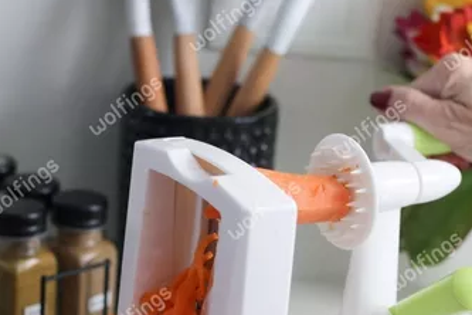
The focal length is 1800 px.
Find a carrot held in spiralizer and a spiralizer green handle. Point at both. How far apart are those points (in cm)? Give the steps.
Carrot held in spiralizer: pixel (308, 196), depth ≈ 98.9 cm
Spiralizer green handle: pixel (442, 301), depth ≈ 100.8 cm
Offset in the image plane ≈ 9.5 cm
Depth offset = 100.8 − 98.9 = 1.9 cm
Total distance = √(offset in the image plane² + depth offset²) = √(9.5² + 1.9²) = 9.7 cm
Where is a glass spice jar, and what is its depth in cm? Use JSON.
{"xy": [80, 256], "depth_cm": 120.0}
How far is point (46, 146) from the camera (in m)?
1.329
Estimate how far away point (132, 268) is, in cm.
102.3
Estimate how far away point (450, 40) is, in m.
1.272
